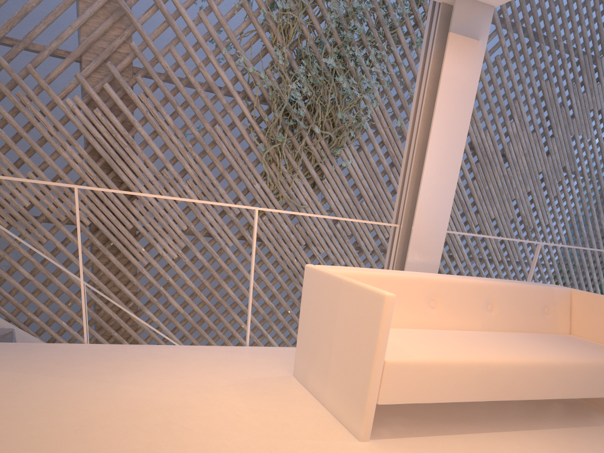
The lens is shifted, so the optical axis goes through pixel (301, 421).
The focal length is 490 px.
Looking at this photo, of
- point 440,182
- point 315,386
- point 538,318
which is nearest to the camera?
point 315,386

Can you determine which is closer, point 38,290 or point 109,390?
point 109,390

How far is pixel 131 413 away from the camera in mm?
1162

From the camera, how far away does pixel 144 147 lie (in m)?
2.70

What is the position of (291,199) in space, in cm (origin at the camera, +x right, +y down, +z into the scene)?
(-7, -142, 310)

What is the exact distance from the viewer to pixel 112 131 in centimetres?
255

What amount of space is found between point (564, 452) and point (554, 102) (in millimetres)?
3756

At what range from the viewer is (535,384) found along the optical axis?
1.28m

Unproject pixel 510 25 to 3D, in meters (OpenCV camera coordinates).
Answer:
(1.42, -2.70, 3.31)

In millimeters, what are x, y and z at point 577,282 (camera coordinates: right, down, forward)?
(2704, -1367, 4758)

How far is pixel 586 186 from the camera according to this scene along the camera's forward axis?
4.23 meters

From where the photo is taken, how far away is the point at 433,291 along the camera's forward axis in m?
1.48

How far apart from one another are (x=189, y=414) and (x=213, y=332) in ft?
12.1

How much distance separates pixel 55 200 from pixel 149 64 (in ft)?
2.80

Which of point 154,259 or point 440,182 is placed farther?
point 154,259

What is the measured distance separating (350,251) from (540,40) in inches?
79.6

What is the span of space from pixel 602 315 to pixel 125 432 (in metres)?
1.51

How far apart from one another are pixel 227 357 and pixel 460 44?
50.1 inches

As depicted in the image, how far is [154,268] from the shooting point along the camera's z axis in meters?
4.31

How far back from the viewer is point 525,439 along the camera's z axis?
4.25 ft

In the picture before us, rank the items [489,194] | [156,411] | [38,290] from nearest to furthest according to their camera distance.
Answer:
[156,411]
[38,290]
[489,194]

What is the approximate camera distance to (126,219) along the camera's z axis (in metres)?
2.75

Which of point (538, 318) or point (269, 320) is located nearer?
point (538, 318)
